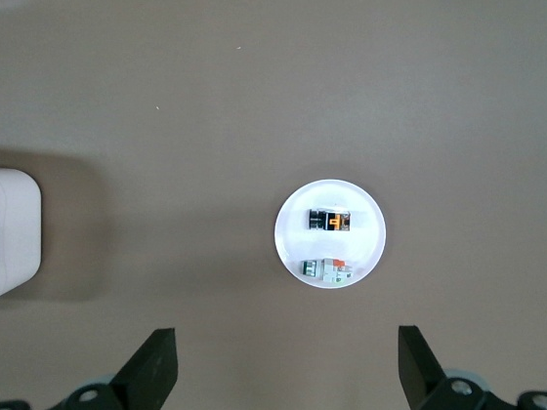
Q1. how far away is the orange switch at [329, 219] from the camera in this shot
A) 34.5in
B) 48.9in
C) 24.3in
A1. C) 24.3in

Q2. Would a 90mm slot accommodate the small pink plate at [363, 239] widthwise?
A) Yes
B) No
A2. B) No

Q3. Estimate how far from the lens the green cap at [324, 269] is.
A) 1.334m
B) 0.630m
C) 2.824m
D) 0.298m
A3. B) 0.630m

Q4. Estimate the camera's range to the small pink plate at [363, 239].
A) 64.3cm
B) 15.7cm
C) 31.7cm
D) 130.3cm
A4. A) 64.3cm

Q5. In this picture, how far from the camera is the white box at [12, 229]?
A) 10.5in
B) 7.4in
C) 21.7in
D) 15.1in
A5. C) 21.7in

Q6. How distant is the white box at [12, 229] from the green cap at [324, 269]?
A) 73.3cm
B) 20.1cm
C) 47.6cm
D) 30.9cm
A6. C) 47.6cm

